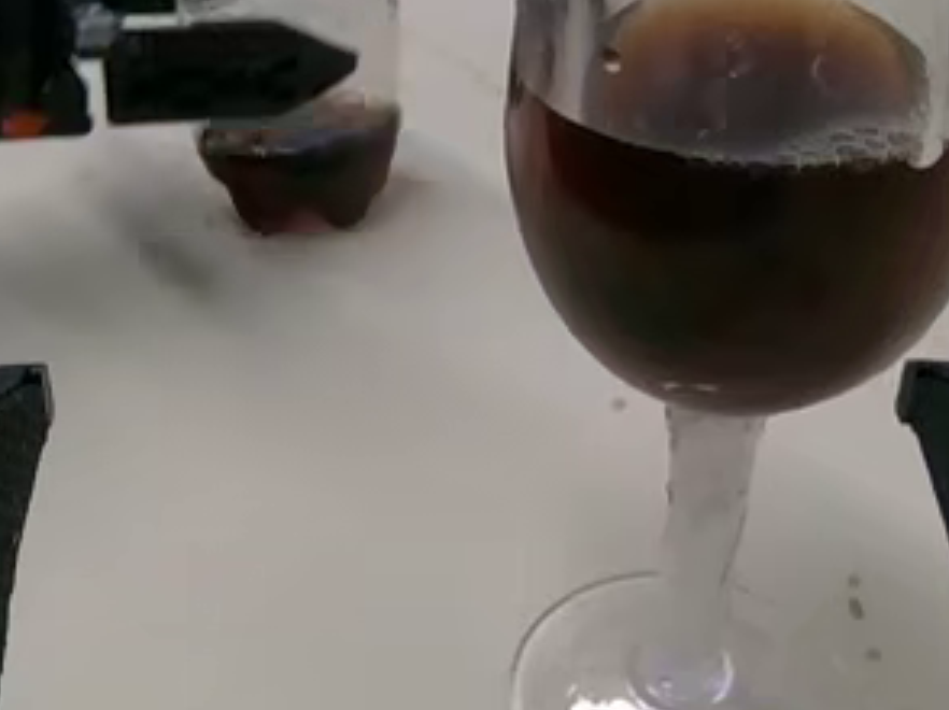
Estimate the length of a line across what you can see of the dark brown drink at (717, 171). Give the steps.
Real size ≈ 5.5 cm
Edges: (591, 72), (918, 330)
Size in the image = sqrt((918 - 591)^2 + (330 - 72)^2) = 417 px
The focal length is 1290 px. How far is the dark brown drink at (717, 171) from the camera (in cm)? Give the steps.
Distance = focal length * real size / size in the image = 1290 * 5.5 / 417 = 17.0 cm
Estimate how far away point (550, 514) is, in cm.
29.2
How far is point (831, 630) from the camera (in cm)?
25.9
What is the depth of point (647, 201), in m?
0.163
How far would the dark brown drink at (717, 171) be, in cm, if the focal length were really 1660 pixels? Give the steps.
Distance = focal length * real size / size in the image = 1660 * 5.5 / 417 = 21.9 cm
